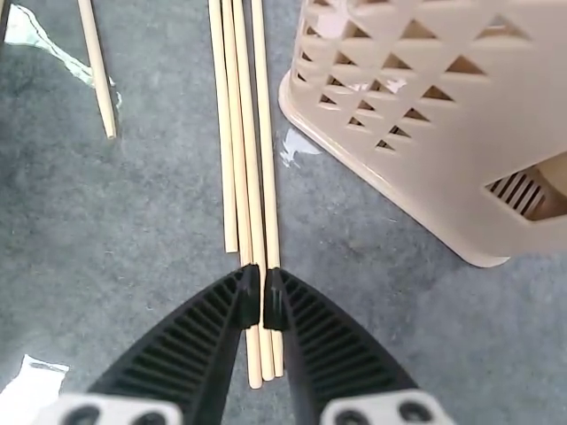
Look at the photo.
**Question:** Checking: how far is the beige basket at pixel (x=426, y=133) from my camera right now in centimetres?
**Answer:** roughly 14.1 centimetres

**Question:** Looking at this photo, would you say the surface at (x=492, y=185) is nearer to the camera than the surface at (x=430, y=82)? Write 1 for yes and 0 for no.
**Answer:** 0

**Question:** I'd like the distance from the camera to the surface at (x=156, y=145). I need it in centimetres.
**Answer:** roughly 19.6 centimetres

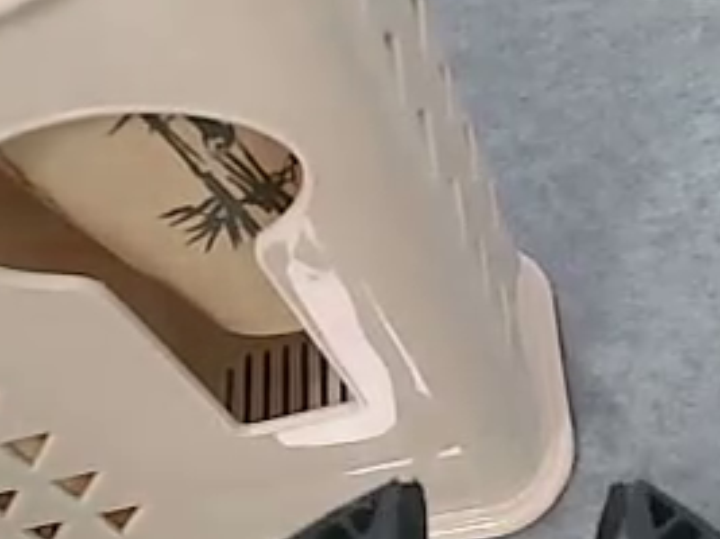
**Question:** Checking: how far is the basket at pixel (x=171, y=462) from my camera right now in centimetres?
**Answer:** roughly 21.6 centimetres

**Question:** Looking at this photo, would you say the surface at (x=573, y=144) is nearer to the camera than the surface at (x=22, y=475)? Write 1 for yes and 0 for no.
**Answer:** 0

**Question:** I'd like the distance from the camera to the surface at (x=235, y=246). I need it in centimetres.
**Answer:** roughly 18.5 centimetres

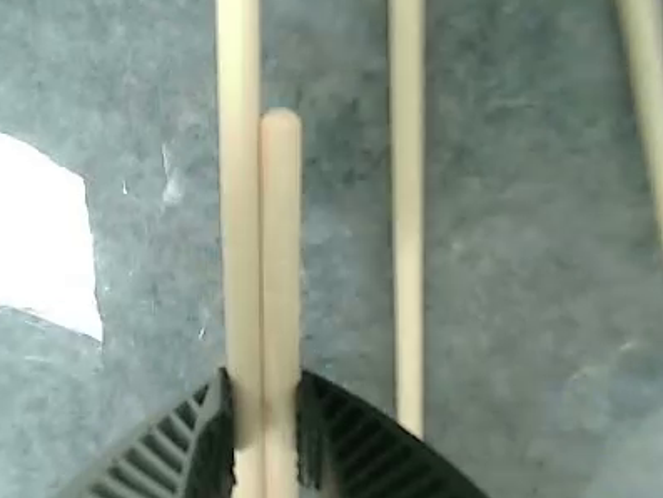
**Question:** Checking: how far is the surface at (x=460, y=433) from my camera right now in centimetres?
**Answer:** roughly 18.6 centimetres

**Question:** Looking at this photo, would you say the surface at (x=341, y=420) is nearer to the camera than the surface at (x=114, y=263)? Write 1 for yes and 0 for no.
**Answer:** 1

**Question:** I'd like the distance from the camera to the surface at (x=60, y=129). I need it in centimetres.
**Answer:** roughly 14.9 centimetres

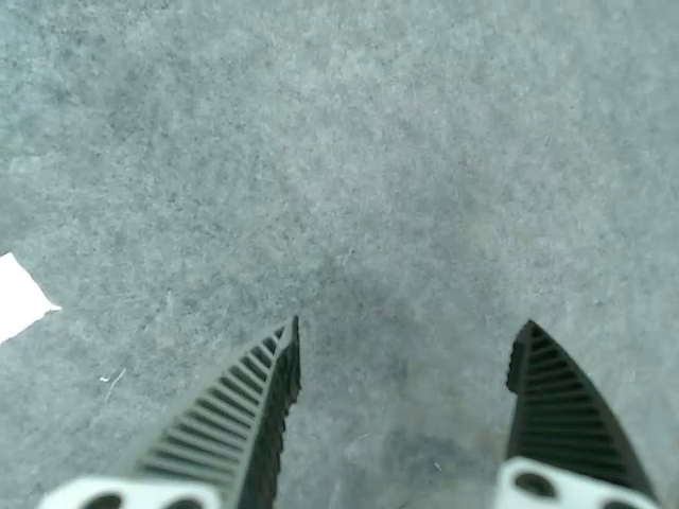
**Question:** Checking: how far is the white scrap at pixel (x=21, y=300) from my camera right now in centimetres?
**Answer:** roughly 15.4 centimetres

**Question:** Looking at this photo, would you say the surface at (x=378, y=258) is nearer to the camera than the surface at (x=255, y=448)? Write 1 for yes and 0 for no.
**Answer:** 0

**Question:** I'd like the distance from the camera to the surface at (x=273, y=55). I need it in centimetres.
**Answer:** roughly 17.1 centimetres

